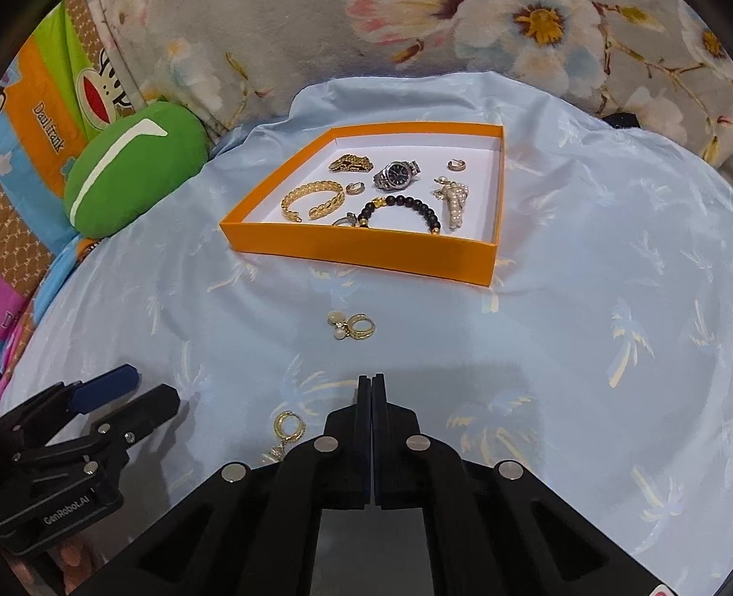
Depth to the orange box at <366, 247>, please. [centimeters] Looks like 17 cm.
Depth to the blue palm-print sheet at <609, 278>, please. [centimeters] Depth: 14 cm.
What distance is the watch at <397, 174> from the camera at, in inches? The depth is 9 in.
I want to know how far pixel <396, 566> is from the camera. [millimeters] Looks like 77 mm.
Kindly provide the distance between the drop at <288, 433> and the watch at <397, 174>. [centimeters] Roughly 21 cm.
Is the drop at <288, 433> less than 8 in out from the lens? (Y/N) Y.
